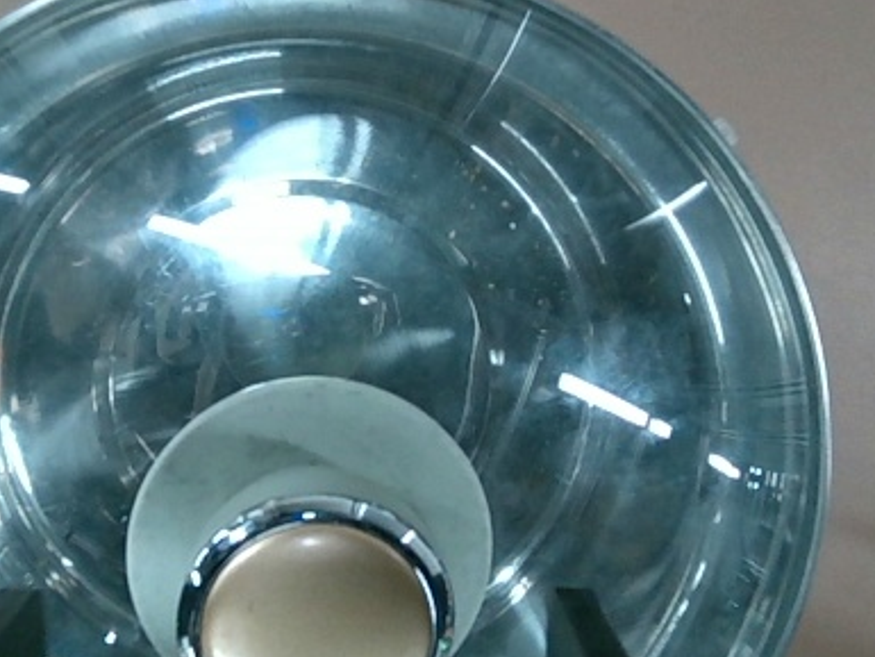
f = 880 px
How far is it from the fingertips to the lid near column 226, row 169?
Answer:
9.9 centimetres
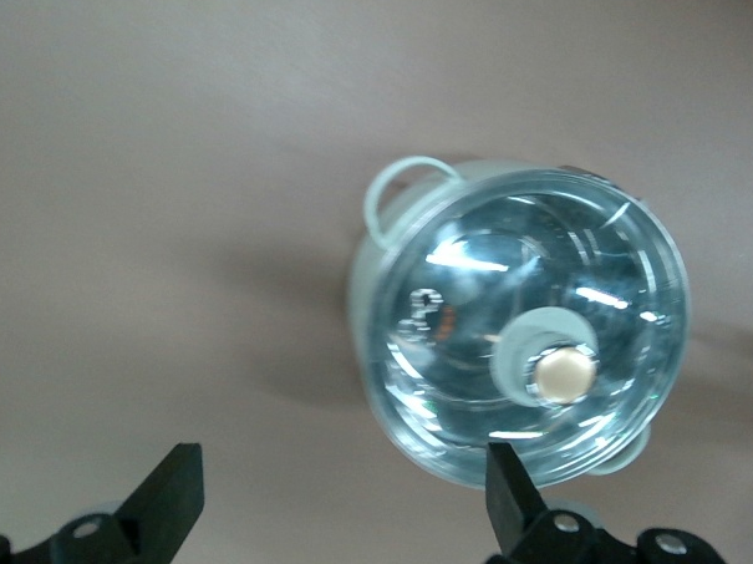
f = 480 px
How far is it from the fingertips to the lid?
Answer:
17.9 centimetres
